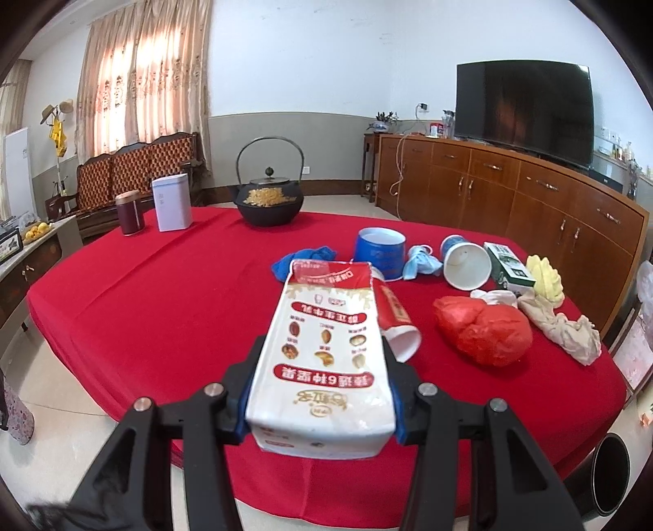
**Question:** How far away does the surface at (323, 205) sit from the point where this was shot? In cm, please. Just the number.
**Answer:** 240.7

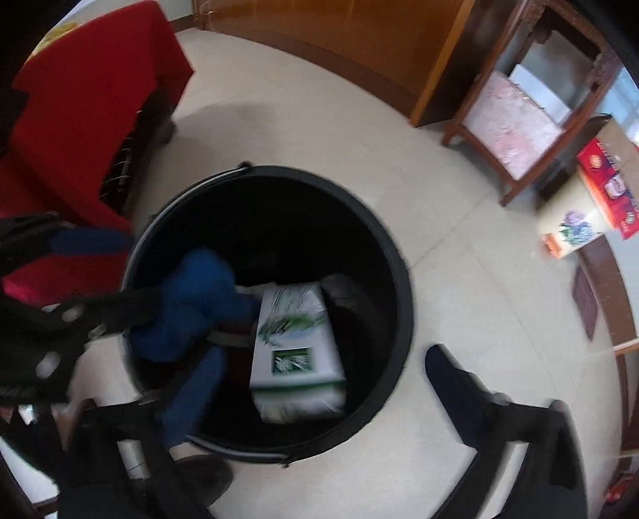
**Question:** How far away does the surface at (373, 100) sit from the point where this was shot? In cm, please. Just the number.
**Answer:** 71.6

